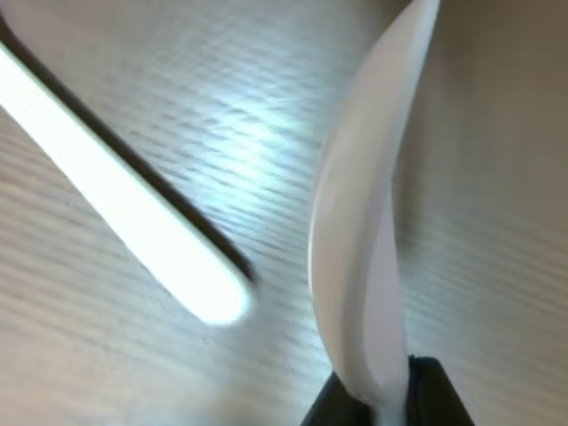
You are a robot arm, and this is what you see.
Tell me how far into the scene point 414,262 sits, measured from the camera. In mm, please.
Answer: 173
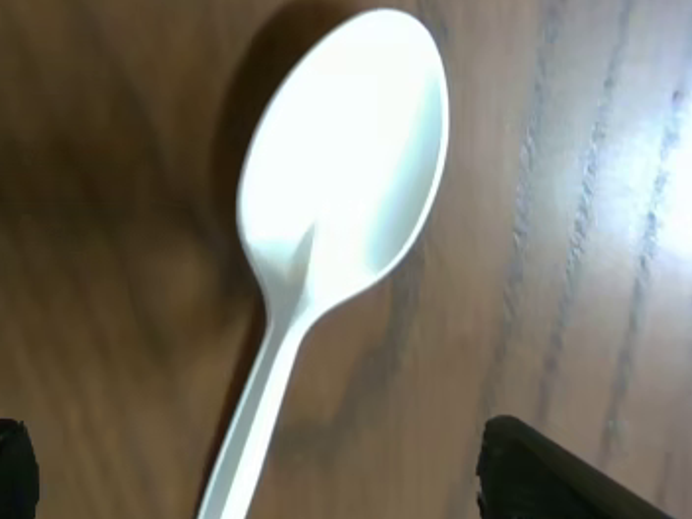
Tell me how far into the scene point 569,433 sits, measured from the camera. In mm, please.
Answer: 160
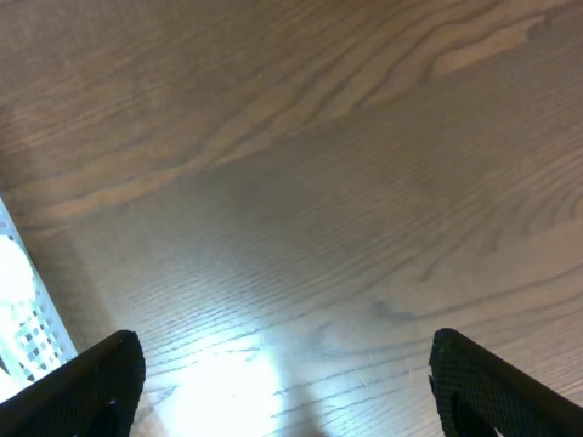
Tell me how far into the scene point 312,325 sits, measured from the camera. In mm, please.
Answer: 387
